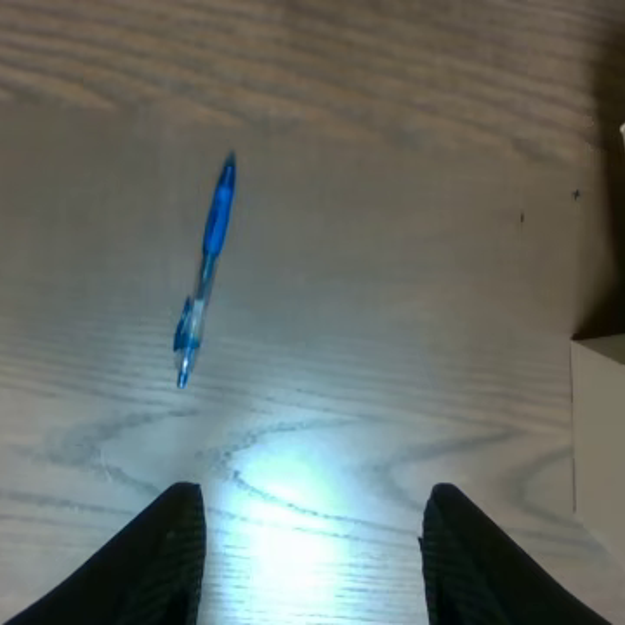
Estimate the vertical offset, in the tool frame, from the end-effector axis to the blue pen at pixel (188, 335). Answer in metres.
Down by 0.096 metres.
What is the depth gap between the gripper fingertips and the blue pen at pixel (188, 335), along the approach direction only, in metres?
Around 0.240 metres.
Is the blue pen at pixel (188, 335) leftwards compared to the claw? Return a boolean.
True
